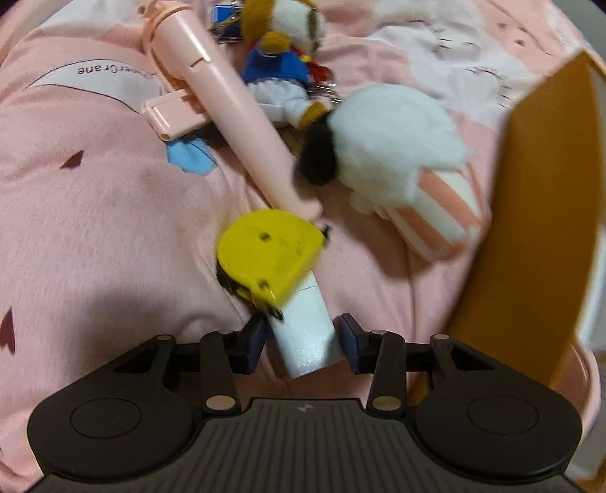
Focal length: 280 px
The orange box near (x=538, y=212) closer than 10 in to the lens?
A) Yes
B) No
A)
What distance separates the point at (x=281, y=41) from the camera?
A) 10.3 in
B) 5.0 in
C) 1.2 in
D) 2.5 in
B)
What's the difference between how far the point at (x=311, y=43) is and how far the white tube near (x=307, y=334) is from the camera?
0.9 in
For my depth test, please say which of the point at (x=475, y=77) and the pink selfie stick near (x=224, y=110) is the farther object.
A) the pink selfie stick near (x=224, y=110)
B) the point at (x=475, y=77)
B)
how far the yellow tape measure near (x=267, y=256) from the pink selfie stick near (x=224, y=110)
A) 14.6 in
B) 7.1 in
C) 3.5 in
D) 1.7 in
C)
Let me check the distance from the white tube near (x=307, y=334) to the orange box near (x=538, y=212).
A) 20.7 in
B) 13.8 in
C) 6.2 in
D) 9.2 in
C)
